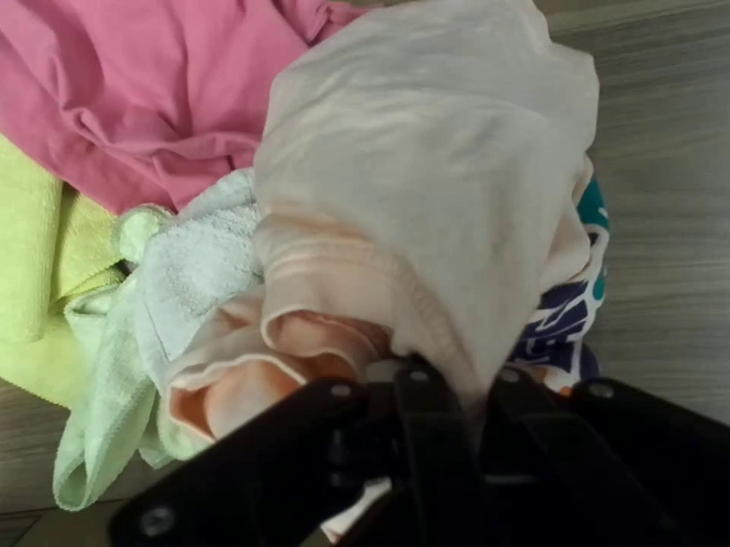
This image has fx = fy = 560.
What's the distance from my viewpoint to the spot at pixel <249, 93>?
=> 0.320 meters
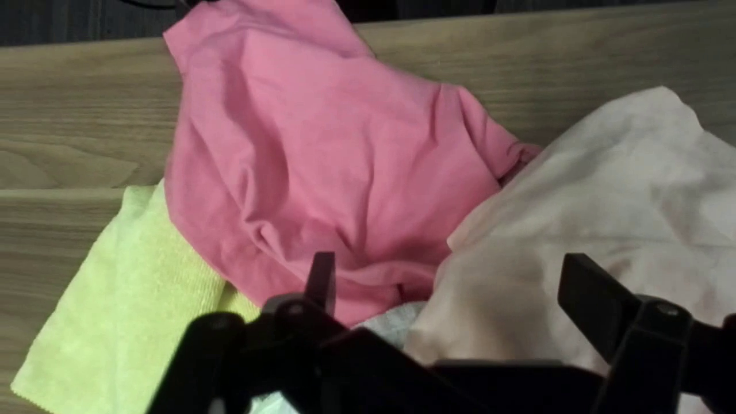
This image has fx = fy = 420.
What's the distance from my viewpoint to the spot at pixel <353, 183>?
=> 0.239 meters
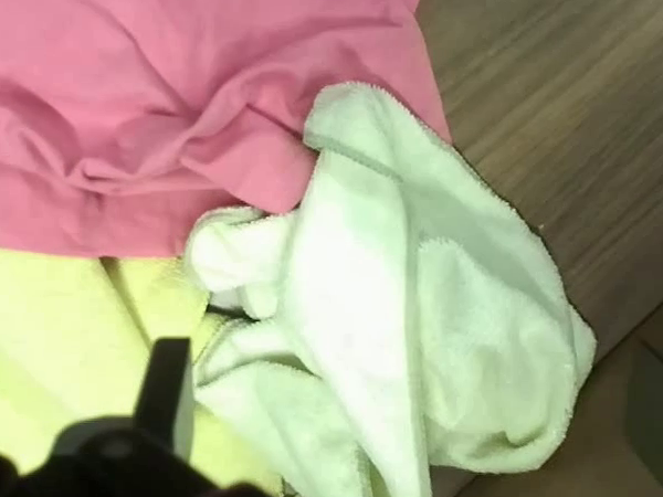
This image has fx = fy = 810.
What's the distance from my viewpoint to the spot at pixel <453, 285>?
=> 0.353 meters
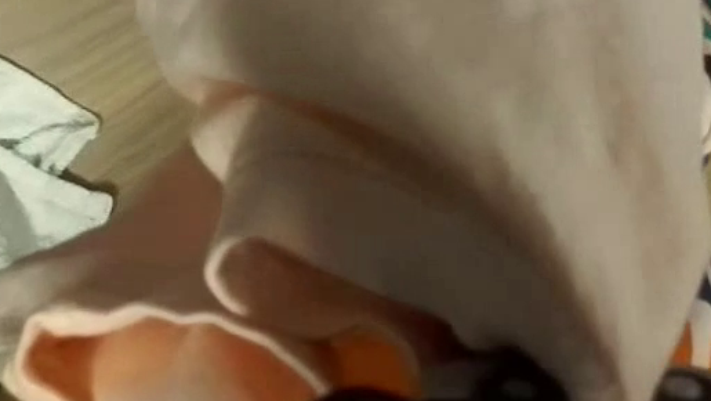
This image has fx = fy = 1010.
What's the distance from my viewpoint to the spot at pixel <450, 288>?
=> 0.141 meters
